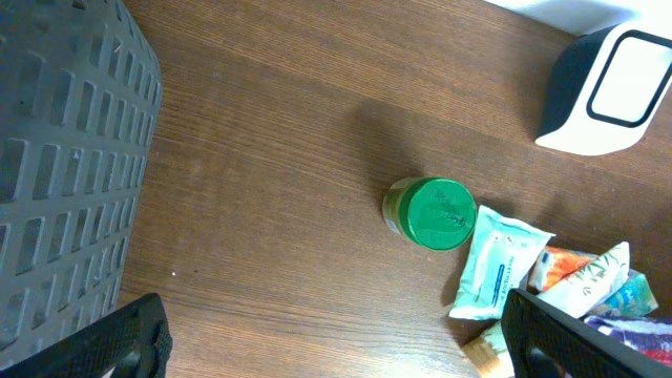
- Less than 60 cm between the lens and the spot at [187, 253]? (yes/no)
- yes
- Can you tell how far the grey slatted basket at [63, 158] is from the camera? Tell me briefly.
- 17.8 cm or so.
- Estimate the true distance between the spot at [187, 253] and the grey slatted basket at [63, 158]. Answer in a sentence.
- My estimate is 19.4 cm.
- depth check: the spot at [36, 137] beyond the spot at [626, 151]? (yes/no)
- no
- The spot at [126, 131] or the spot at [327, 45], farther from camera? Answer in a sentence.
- The spot at [327, 45] is further away.
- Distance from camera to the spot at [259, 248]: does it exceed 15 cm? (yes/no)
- yes
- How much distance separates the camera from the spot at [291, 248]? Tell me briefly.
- Roughly 36.9 cm from the viewpoint.
